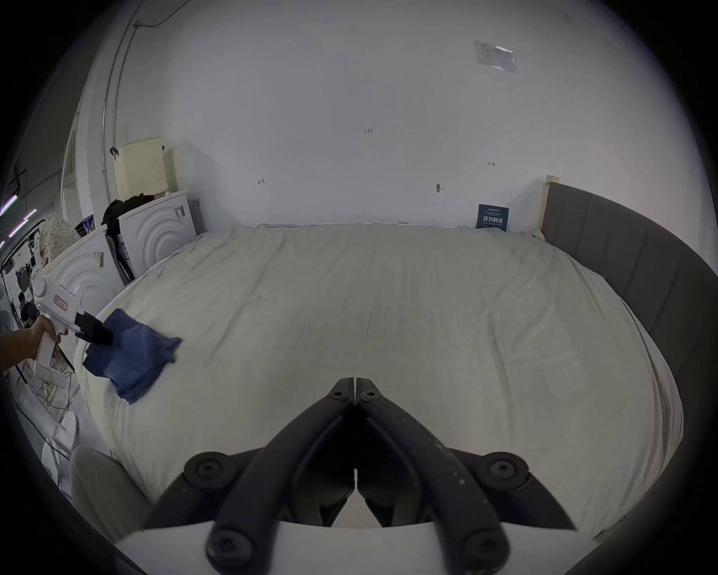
From the lens, the spot at 174,298 is about 0.489m away.
In this image, the depth of the spot at 484,334 is roughly 0.343m.
The range from the camera to the spot at 178,314 is 0.426m.
From the camera's viewpoint, the closer of the spot at 491,156 and the spot at 215,274 is the spot at 215,274.
The distance between the lens and the spot at 265,378 is 0.296m.
